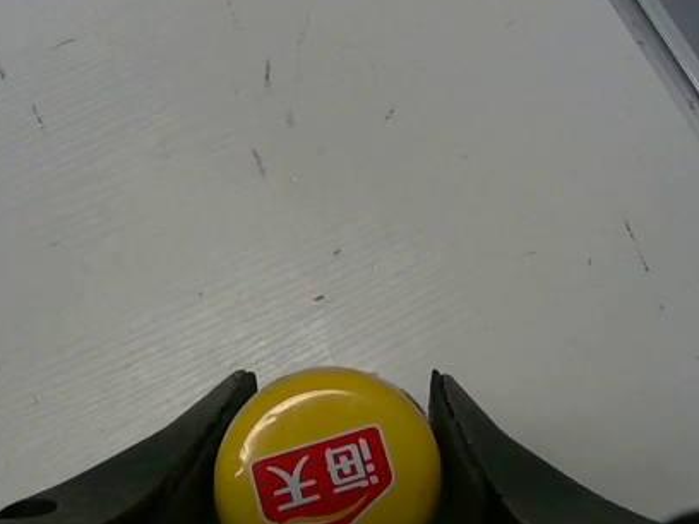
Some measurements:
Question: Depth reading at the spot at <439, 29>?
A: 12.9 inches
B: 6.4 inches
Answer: A

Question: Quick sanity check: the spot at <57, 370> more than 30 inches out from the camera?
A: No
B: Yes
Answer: A

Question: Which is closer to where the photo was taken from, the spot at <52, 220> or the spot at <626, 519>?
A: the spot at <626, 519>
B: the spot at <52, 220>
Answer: A

